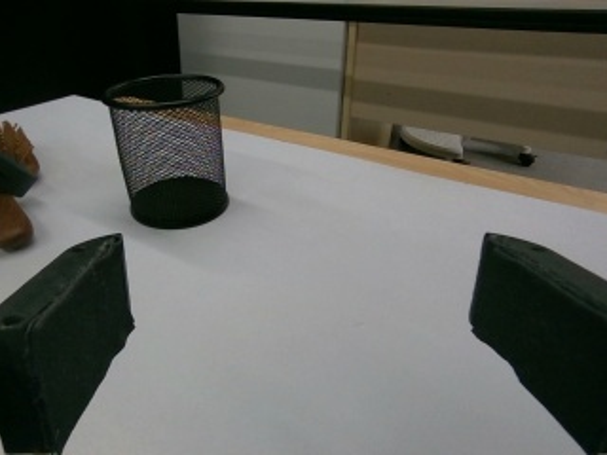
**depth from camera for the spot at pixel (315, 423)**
About 7.1 inches.

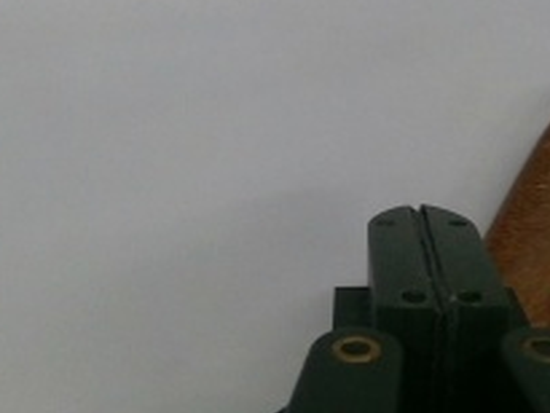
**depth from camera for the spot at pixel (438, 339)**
About 2.9 inches.

